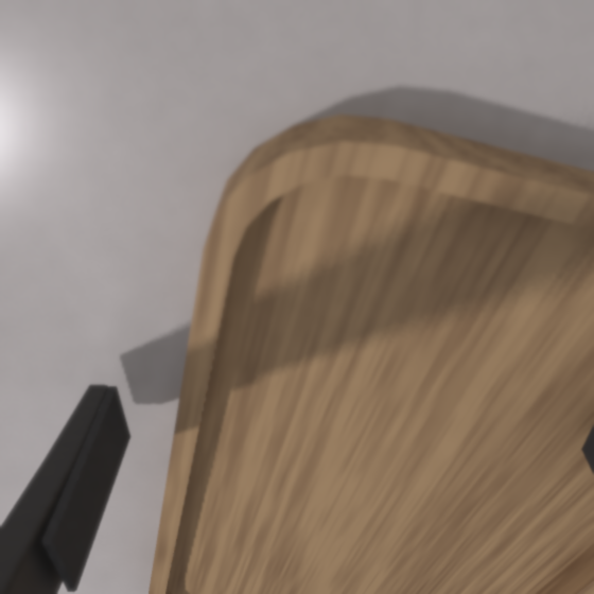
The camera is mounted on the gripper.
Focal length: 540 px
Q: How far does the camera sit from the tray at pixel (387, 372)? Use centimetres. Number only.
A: 11.6
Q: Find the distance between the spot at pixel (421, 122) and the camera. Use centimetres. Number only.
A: 8.5
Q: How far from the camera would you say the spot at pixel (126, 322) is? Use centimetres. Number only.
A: 11.4
